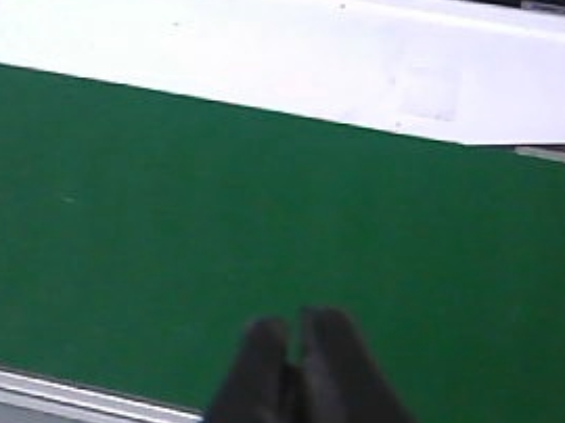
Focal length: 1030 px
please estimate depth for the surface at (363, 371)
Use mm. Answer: 97 mm
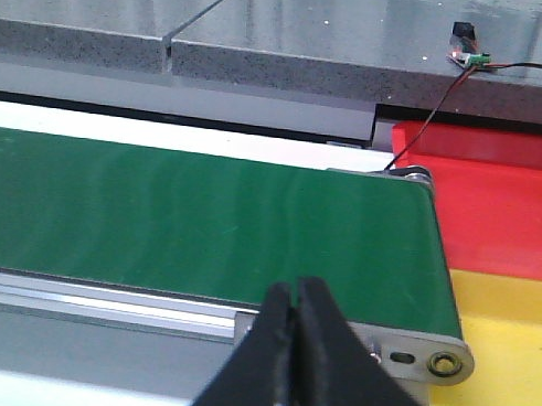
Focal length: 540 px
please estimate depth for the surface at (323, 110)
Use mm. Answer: 575 mm
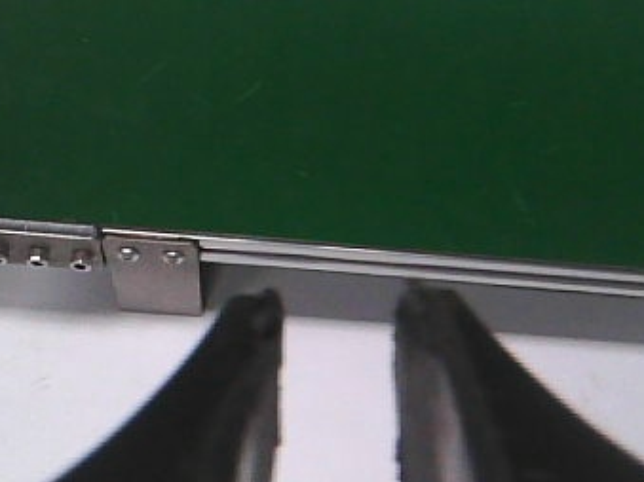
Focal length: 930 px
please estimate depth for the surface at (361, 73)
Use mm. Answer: 359 mm
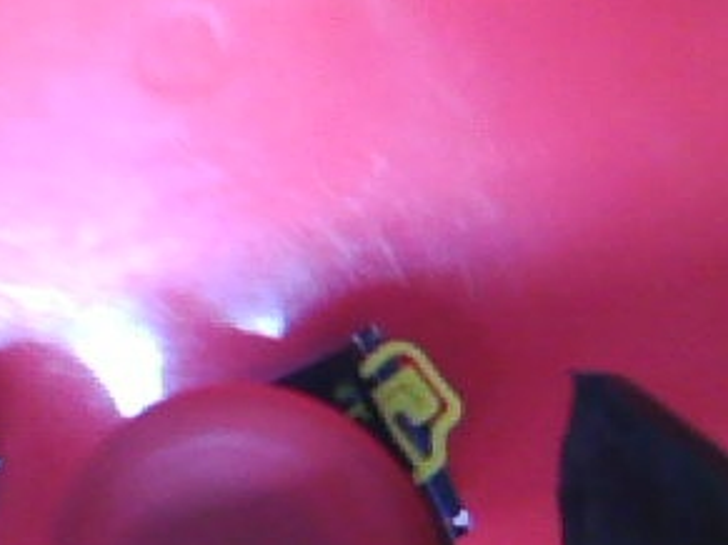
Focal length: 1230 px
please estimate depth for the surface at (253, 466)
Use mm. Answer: 117 mm
